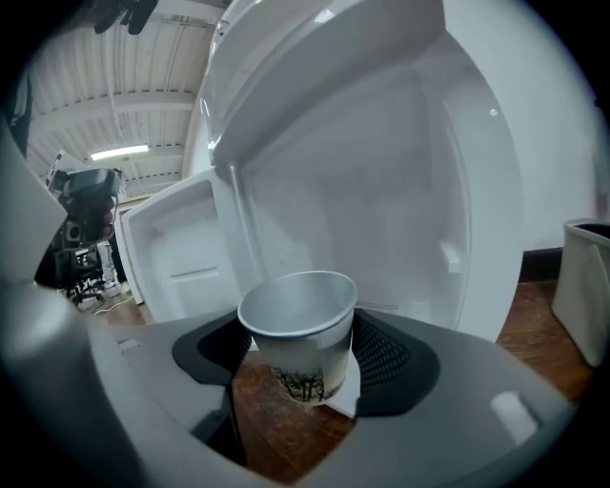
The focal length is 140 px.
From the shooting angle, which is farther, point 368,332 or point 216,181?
point 216,181

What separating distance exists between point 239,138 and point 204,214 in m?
0.168

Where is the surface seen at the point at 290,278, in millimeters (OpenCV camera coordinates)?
(-11, 30, 105)

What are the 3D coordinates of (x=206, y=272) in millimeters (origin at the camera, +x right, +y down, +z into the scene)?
(-206, 69, 265)

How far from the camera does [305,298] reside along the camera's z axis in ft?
0.347

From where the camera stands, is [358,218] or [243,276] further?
[358,218]

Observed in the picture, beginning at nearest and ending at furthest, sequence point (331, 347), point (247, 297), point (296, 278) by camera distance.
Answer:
1. point (331, 347)
2. point (247, 297)
3. point (296, 278)

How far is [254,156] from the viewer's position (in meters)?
0.190

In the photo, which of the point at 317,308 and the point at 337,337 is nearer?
the point at 337,337

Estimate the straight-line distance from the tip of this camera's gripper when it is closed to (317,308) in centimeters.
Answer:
1.7

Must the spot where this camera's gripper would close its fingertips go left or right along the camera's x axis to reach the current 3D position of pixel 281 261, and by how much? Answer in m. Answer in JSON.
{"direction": "left", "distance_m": 0.033}

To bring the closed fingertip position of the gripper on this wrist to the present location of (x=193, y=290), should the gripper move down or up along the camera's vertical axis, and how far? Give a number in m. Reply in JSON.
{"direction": "down", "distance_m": 0.063}

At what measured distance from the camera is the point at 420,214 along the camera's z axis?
204mm

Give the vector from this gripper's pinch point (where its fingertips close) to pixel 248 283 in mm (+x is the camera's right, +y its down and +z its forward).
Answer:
(-89, 23, 125)

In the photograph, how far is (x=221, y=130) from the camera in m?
0.135

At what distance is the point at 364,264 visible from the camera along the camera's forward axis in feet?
0.942

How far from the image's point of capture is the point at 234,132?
139mm

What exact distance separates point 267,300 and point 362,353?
7.1 centimetres

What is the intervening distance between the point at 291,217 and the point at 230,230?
0.359 ft

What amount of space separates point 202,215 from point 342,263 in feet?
1.026

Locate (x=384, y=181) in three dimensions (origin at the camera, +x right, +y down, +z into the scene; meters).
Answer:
(0.144, -0.104, 0.231)

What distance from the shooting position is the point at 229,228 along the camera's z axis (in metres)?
0.219

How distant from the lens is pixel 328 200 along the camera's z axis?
0.308m

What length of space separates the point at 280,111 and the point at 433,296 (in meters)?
0.368

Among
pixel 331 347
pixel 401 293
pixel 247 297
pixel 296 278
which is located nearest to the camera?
pixel 331 347

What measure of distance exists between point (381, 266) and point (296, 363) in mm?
257

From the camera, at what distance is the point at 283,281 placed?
10.4 cm
